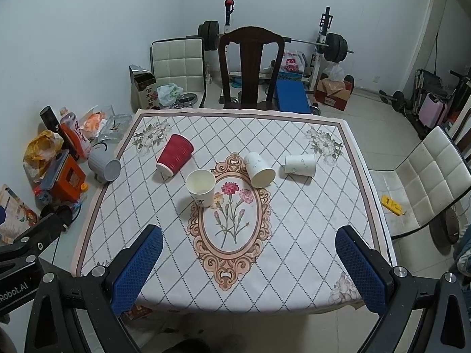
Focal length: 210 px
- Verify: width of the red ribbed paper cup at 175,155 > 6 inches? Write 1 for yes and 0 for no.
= 0
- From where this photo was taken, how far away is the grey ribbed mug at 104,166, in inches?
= 19.9
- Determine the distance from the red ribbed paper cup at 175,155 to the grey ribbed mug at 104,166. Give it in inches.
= 8.9
